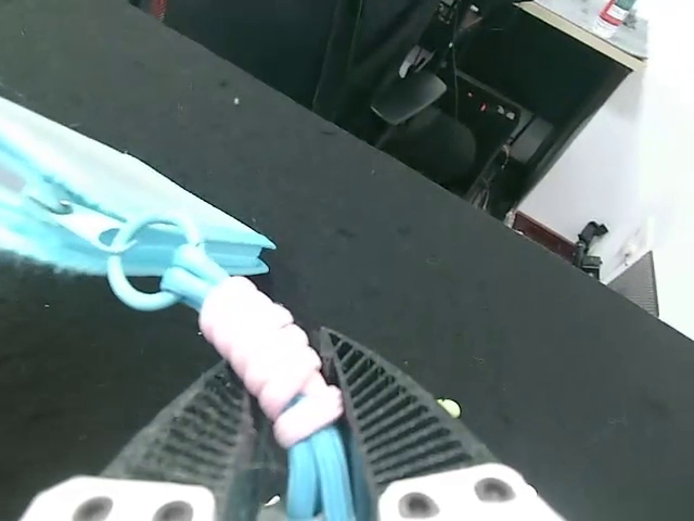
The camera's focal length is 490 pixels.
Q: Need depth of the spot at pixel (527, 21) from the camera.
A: 1287 mm
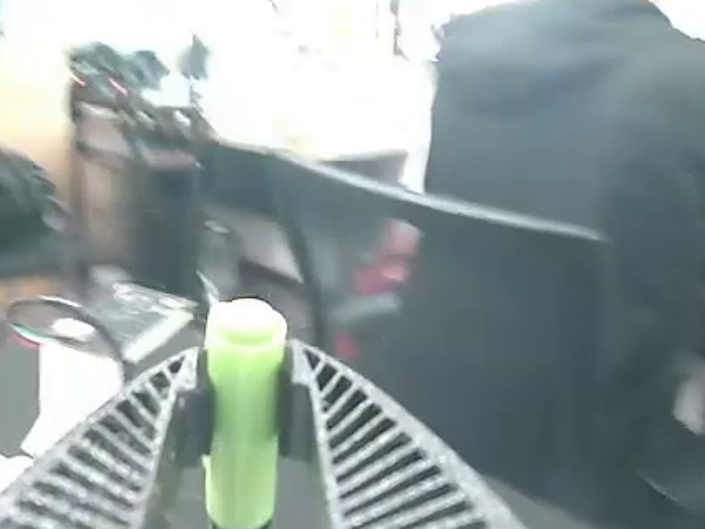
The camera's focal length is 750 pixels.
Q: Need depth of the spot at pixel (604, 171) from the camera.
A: 738 mm
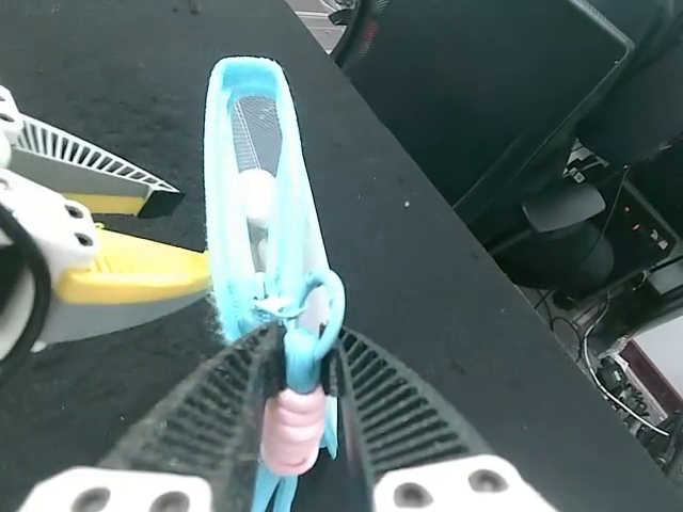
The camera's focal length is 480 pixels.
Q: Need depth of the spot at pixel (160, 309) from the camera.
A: 140 mm
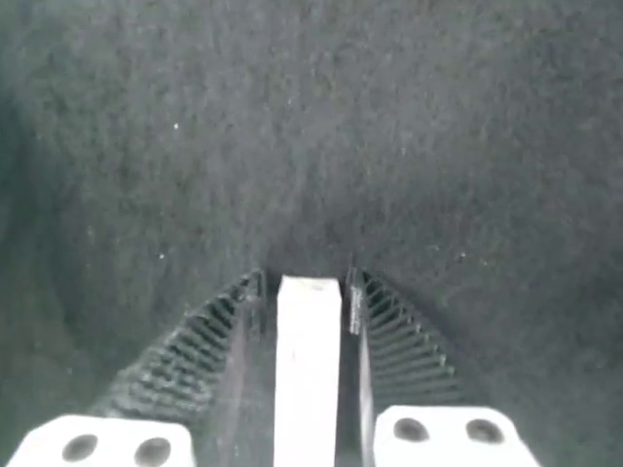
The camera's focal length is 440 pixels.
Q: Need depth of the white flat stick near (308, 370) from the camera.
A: 121 mm
